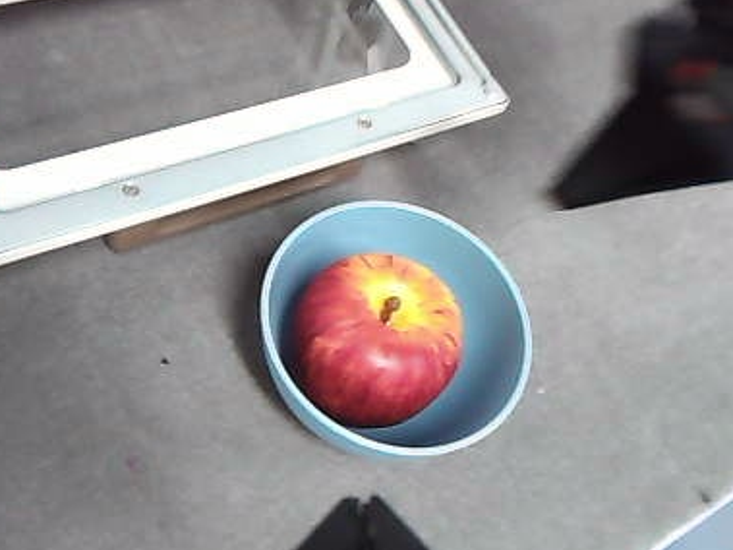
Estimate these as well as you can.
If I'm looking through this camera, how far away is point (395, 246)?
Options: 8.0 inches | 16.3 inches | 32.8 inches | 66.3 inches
16.3 inches
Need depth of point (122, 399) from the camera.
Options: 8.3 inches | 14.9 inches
14.9 inches
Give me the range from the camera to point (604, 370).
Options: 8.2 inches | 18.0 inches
18.0 inches
